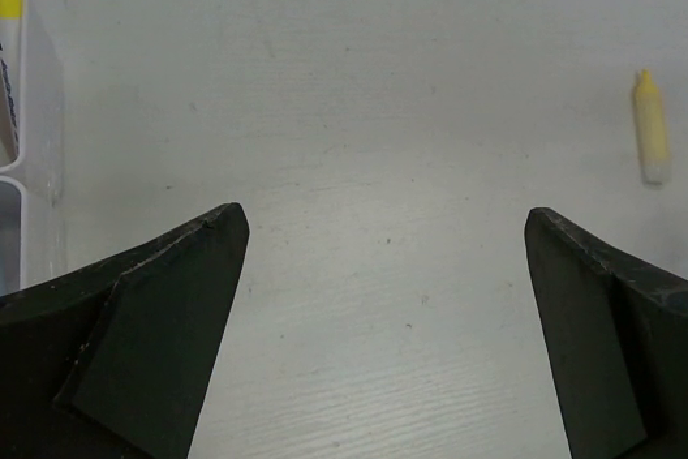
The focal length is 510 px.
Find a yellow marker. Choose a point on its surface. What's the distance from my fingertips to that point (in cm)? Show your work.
Where the fingertips would meet: at (383, 217), depth ≈ 14.9 cm
Yellow marker: at (653, 145), depth ≈ 43.7 cm
Forward = object depth − fingertip depth = 43.7 − 14.9 = 28.8 cm
Right of the fingertips ≈ 22.1 cm
Down from the fingertips ≈ -2.9 cm
Distance = √(forward² + right² + down²) = √(28.8² + 22.1² + (-2.9)²) = 36.4 cm
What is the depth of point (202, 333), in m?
0.120
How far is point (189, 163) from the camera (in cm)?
30.6
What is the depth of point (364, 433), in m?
0.301
